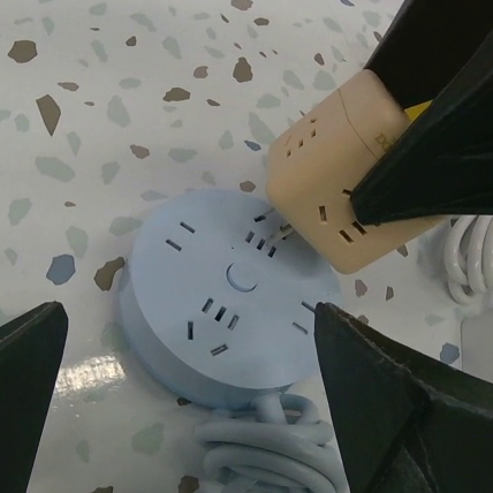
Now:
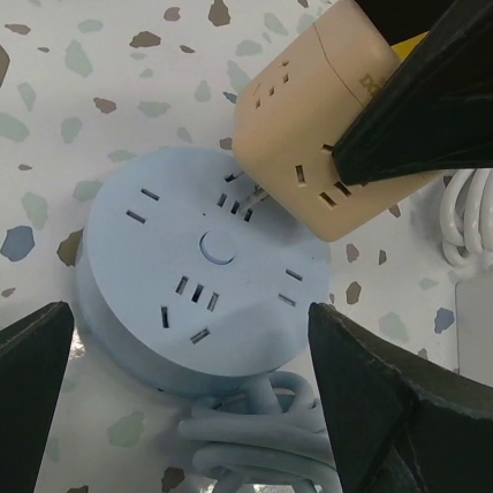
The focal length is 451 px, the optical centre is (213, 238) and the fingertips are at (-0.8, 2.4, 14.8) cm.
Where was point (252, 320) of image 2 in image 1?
[267, 341]
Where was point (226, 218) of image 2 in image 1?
[251, 252]
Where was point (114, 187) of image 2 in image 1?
[157, 219]
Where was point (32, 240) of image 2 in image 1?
[73, 267]
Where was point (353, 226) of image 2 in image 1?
[366, 261]
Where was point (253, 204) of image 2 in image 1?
[277, 241]
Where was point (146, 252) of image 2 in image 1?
[177, 277]
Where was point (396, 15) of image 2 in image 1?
[409, 83]
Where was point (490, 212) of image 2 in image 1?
[491, 254]
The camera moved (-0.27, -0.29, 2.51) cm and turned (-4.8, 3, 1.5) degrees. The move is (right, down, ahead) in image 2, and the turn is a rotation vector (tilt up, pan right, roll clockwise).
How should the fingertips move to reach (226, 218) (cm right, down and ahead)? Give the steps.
Same point in image 1: (251, 252)
Lens distortion: small
Corrected for the turn = (251, 252) rotated by (4.8, -3, -1.5) degrees = (227, 214)
Disparity in y = 214 - 218 = -4 px, too small to triangulate
Estimated depth ≈ 18.3 cm
Right of the camera = (x - centre x) * depth / focal length = (226 - 213) * 18.3 / 451 = 0.5 cm
Down from the camera = (y - centre y) * depth / focal length = (218 - 238) * 18.3 / 451 = -0.8 cm
Offset = (right, down, depth) - fingertips = (0.5, -0.8, 18.3) - (-0.8, 2.4, 14.8) = (1.3, -3.2, 3.5) cm
Between the fingers? no
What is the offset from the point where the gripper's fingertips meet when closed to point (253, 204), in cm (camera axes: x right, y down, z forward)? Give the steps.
Same point in image 1: (277, 241)
Lens distortion: small
Corrected for the turn = (277, 241) rotated by (4.8, -3, -1.5) degrees = (253, 202)
Disparity in y = 202 - 204 = -2 px, too small to triangulate
Estimated depth ≈ 19.2 cm
Right of the camera = (x - centre x) * depth / focal length = (253 - 213) * 19.2 / 451 = 1.7 cm
Down from the camera = (y - centre y) * depth / focal length = (204 - 238) * 19.2 / 451 = -1.4 cm
Offset = (right, down, depth) - fingertips = (1.7, -1.4, 19.2) - (-0.8, 2.4, 14.8) = (2.5, -3.8, 4.4) cm
Between the fingers? no
